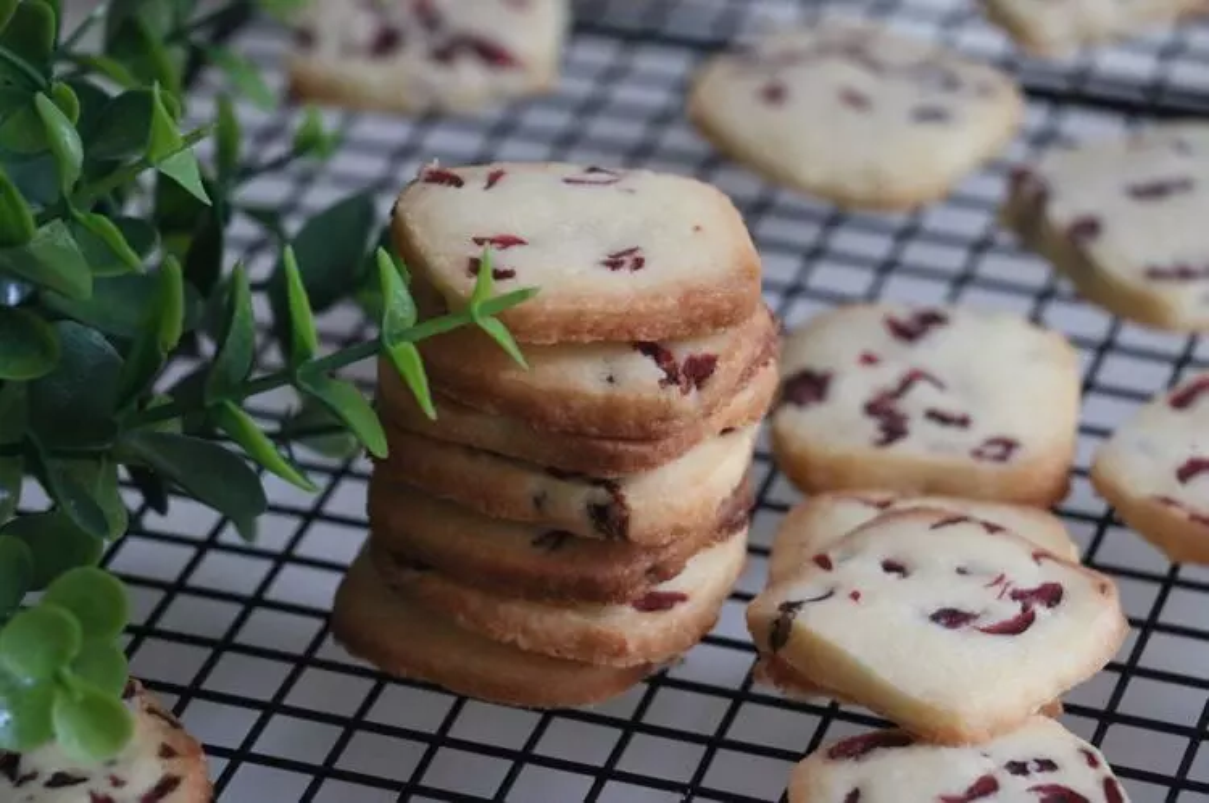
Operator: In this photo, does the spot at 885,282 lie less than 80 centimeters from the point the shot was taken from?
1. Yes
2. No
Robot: 1.
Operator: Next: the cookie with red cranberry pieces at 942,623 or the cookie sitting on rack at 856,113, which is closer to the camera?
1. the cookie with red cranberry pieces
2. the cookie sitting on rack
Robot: 1.
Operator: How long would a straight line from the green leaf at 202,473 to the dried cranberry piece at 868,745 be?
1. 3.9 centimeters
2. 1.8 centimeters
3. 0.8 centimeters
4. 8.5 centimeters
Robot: 4.
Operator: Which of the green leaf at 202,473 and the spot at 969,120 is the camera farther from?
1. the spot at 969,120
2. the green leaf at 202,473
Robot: 1.
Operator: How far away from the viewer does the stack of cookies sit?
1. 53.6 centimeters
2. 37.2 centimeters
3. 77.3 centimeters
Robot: 2.
